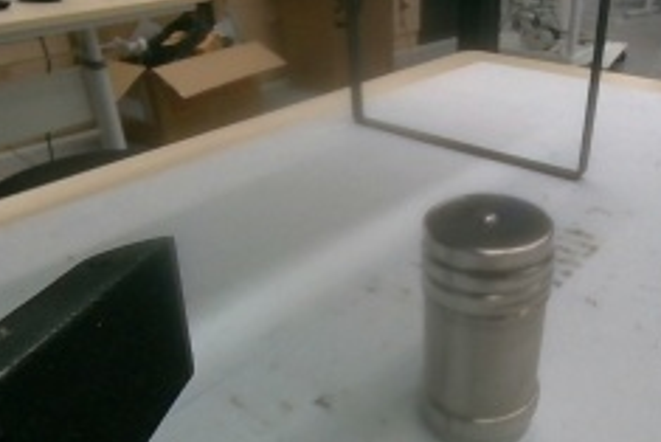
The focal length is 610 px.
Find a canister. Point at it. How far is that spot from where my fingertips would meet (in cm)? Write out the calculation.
Where the fingertips would meet: pixel (469, 280), depth ≈ 11.4 cm
Canister: pixel (485, 325), depth ≈ 18.2 cm
Forward = object depth - fingertip depth = 18.2 - 11.4 = 6.8 cm
Right of the fingertips ≈ 1.1 cm
Down from the fingertips ≈ 1.8 cm
Total distance = √(forward² + right² + down²) = √(6.8² + 1.1² + 1.8²) = 7.1 cm
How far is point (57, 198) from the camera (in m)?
0.380
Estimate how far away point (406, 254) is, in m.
0.322
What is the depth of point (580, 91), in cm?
58.5
